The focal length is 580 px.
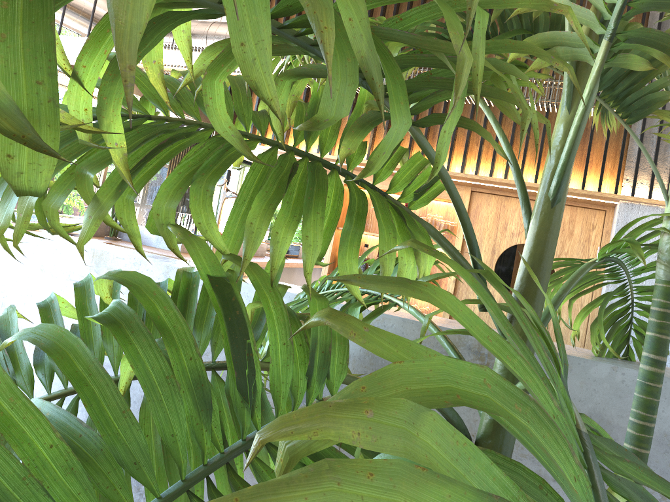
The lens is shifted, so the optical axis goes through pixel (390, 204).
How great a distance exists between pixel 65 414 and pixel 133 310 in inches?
5.6

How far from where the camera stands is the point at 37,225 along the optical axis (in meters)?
1.09

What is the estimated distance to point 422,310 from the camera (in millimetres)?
4551

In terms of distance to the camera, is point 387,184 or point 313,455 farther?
point 387,184

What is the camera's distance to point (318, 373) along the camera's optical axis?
0.90 metres

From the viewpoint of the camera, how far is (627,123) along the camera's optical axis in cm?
162

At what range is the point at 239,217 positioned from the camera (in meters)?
1.03

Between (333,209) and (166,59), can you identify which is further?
(166,59)

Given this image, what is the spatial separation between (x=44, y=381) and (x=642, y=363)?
1407 mm

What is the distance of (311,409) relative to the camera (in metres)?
0.31

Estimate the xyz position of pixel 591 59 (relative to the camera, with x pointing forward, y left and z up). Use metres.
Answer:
(1.15, -0.40, 0.29)

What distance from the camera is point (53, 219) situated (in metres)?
0.94

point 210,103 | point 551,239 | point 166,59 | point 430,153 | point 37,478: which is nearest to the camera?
point 37,478

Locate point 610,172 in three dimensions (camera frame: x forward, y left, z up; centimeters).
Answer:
(379, -143, 21)

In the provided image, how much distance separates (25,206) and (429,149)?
0.67 m

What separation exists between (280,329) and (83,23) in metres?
8.12

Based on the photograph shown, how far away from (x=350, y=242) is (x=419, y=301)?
3824 millimetres

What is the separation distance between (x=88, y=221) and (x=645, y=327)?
2.15 meters

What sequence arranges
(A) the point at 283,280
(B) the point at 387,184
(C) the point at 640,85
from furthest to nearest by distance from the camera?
1. (A) the point at 283,280
2. (B) the point at 387,184
3. (C) the point at 640,85

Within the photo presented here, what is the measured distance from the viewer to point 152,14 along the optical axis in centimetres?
83

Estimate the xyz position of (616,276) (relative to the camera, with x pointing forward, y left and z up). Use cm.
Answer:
(209, -82, -26)

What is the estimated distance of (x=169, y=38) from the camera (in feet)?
26.4

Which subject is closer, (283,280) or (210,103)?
(210,103)
